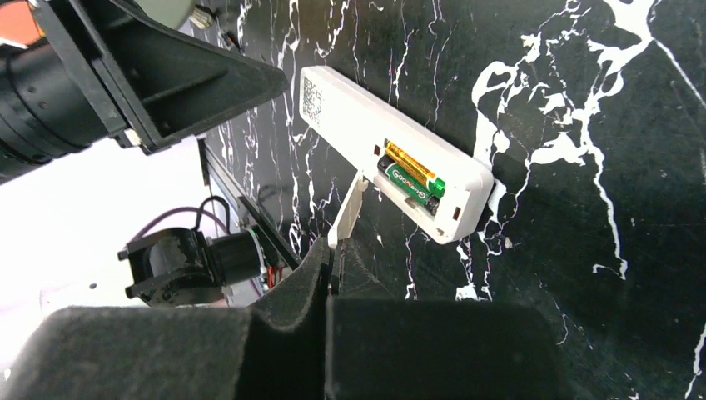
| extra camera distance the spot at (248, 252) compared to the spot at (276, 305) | 36cm |
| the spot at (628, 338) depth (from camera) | 12cm |
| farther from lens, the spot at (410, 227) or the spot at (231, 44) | the spot at (231, 44) |
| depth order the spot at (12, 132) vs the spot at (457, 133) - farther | the spot at (12, 132) |
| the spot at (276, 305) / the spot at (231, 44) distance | 40cm |
